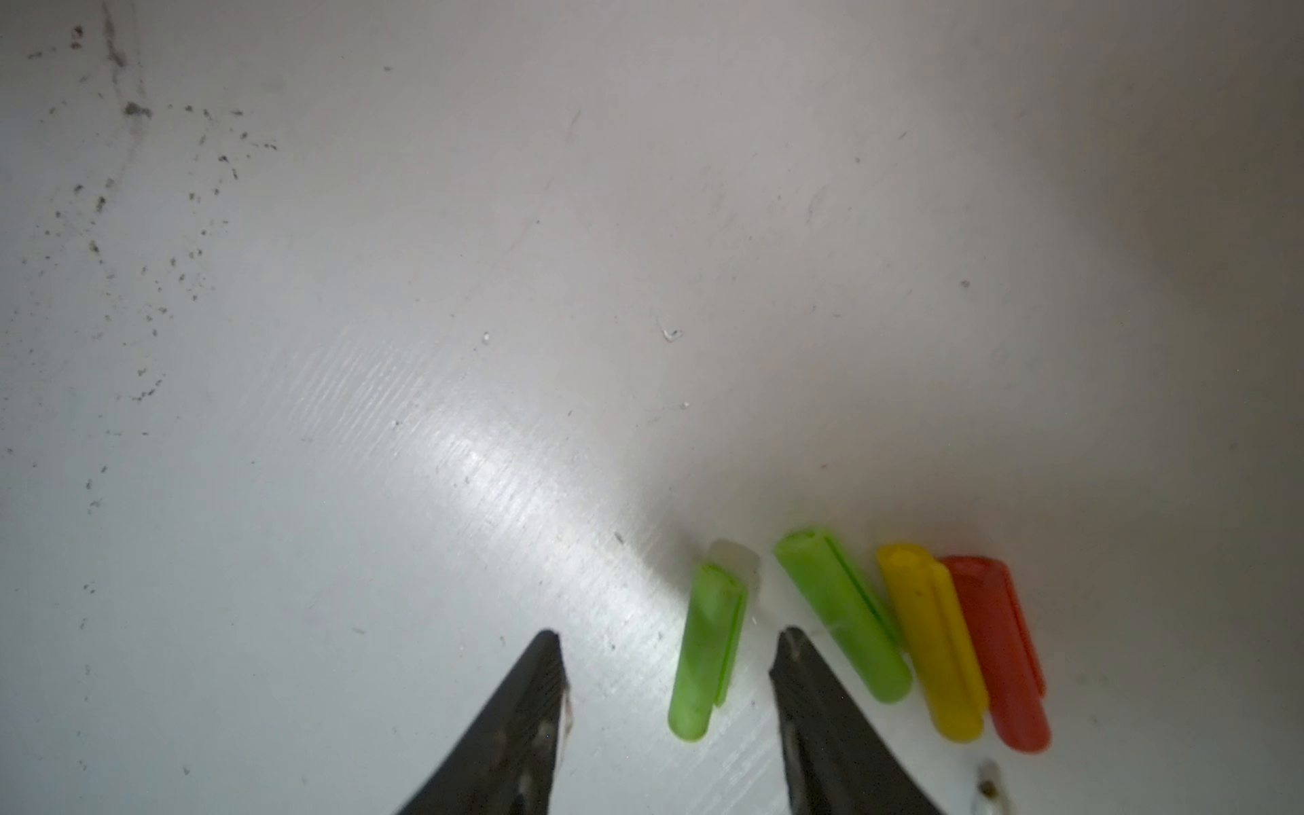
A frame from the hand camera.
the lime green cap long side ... 4.3 cm.
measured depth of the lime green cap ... 11.6 cm.
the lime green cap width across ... 1.4 cm.
